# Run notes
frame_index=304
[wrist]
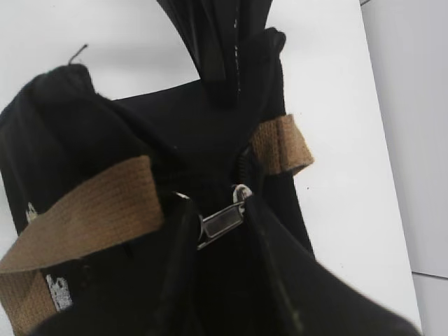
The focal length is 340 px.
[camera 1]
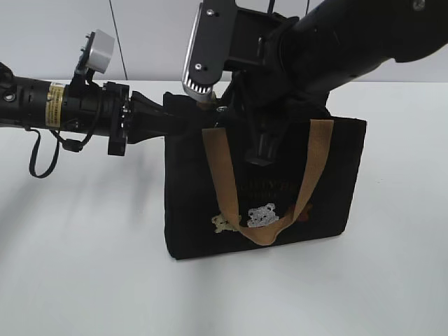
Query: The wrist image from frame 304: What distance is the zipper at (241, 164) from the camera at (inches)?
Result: 5.8 inches.
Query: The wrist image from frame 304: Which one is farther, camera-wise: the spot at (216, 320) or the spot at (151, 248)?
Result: The spot at (216, 320).
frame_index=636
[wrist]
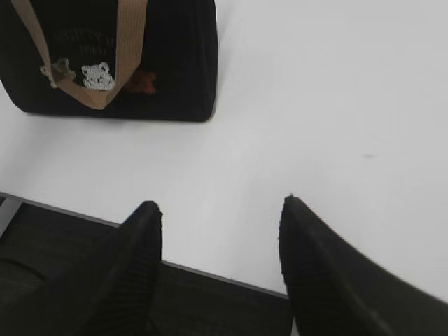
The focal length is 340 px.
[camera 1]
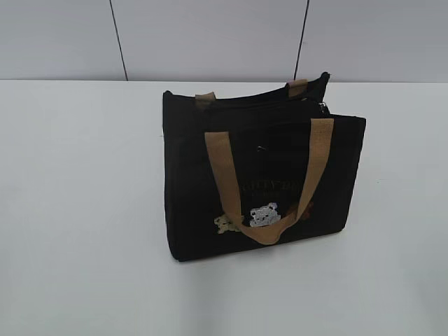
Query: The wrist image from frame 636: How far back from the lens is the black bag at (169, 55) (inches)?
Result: 14.1 inches.
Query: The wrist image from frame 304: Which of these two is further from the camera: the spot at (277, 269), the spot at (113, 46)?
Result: The spot at (113, 46).
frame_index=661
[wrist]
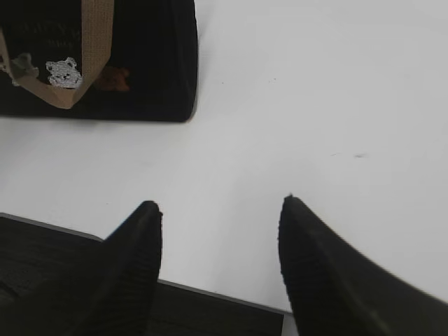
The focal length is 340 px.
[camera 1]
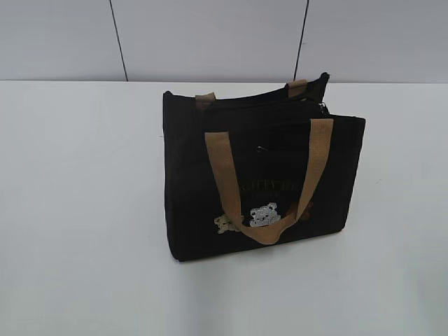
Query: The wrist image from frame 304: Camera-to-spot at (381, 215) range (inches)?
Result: 17.7 inches.
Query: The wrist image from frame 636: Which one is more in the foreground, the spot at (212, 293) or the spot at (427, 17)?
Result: The spot at (427, 17).
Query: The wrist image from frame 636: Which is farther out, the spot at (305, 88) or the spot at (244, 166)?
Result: The spot at (305, 88).
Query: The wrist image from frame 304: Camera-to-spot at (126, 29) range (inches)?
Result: 12.4 inches.
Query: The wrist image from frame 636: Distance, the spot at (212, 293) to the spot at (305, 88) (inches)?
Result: 34.3 inches.
